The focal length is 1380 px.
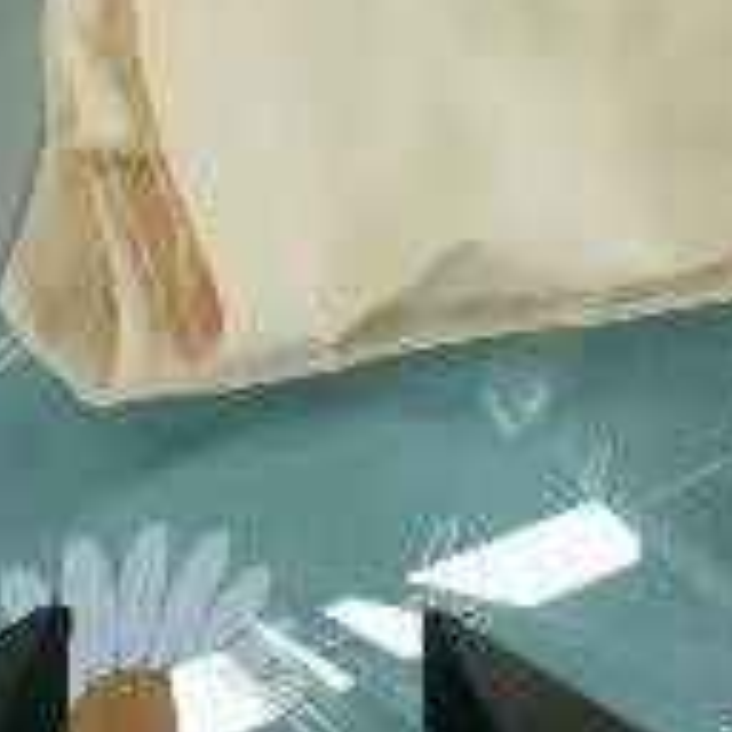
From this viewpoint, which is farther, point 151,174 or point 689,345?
point 689,345

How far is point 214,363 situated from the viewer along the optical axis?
0.342 meters

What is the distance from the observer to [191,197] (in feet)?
1.101

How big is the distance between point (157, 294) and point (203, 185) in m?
0.029

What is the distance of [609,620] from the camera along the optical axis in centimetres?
47.7

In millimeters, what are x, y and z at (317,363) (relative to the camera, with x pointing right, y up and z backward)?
(-13, 1, -369)

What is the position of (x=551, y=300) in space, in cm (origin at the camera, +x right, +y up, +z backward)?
(5.5, 2.0, -41.9)

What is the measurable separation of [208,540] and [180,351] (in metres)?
0.062

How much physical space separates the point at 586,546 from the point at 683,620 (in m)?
0.064

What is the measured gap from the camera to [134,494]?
356 millimetres

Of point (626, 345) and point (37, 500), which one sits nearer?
point (37, 500)

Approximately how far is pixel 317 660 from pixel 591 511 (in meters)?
0.114

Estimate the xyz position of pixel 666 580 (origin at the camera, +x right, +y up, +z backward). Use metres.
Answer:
(0.106, -0.076, -0.491)

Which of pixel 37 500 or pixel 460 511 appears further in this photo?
pixel 460 511

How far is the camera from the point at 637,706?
1.626ft

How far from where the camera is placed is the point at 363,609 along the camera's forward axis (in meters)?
0.410

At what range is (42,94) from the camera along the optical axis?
323 mm

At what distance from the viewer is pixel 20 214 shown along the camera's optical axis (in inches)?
12.79

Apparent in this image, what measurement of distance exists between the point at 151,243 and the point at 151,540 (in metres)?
0.081

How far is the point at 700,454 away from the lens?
19.29 inches
